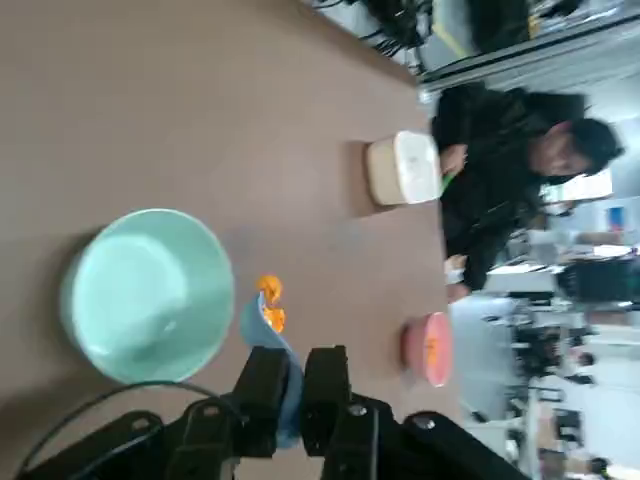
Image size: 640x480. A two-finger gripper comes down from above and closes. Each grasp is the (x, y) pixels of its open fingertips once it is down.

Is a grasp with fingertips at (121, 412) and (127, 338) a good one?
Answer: Yes

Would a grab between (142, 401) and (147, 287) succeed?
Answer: Yes

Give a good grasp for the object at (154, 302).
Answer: [[154, 186], [154, 266]]

